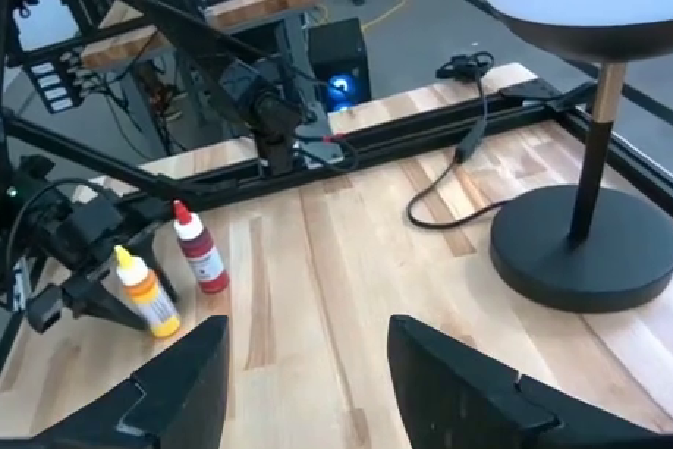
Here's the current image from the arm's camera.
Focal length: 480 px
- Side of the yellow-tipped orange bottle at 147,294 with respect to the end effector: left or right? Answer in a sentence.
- With the gripper as reference, the yellow-tipped orange bottle at 147,294 sits to the left.
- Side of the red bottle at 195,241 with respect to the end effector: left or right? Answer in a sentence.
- With the gripper as reference, the red bottle at 195,241 sits to the left.
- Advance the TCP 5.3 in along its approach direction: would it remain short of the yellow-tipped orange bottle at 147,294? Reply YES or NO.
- YES
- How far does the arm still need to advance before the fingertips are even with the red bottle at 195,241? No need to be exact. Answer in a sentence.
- The fingertips would draw even with the red bottle at 195,241 after a forward move of 38 cm.
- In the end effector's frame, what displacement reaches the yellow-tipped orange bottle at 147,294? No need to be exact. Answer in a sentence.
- Using the gripper's own axes, the move from the fingertips to the yellow-tipped orange bottle at 147,294 is 14 cm to the left, 14 cm down and 33 cm forward.
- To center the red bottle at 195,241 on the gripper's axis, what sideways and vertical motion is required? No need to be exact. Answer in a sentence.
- The alignment correction needed for the red bottle at 195,241 in the end effector's frame is 9 cm to the left and 10 cm down.
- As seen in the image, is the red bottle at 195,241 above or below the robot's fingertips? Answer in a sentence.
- In the image, the red bottle at 195,241 is above the robot's fingertips.
